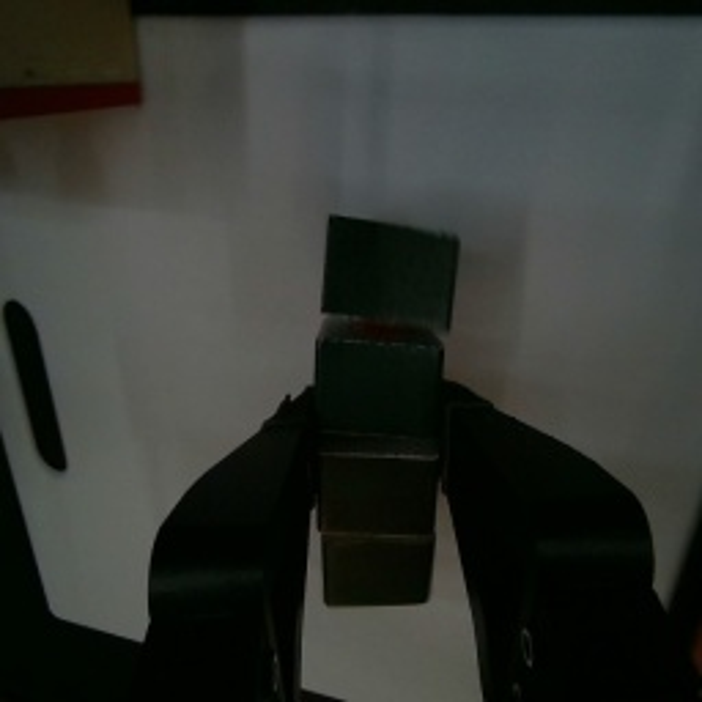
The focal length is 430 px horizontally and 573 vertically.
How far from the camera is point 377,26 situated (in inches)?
5.89

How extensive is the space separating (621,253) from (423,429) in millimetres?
95

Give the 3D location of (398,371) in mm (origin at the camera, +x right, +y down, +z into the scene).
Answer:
(12, 4, 114)

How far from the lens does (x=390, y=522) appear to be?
0.120m

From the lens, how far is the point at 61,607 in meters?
0.316

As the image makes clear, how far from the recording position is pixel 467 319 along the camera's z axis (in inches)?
6.86

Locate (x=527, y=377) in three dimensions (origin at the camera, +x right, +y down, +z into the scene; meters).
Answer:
(0.071, 0.008, 0.175)

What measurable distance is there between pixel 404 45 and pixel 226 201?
87 mm

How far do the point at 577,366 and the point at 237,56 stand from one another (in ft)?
0.529

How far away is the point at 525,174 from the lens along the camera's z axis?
15.3cm

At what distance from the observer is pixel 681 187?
14.3 centimetres

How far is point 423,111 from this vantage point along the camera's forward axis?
155 millimetres

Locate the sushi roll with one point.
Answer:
[382, 300]

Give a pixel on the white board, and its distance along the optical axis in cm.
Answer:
[563,223], 15.5 cm

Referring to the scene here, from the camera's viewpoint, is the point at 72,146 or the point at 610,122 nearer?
the point at 610,122

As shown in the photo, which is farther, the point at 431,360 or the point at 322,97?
the point at 322,97

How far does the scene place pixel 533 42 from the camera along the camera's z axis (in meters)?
0.140

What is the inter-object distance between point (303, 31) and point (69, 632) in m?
0.354
